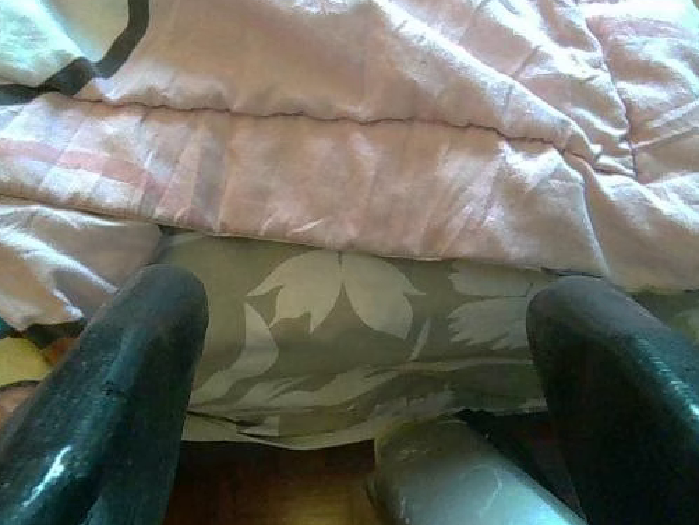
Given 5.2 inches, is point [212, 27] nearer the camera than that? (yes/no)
no
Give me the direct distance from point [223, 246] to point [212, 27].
3.6 inches
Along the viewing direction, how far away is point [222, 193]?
9.2 inches
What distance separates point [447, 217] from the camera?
8.8 inches
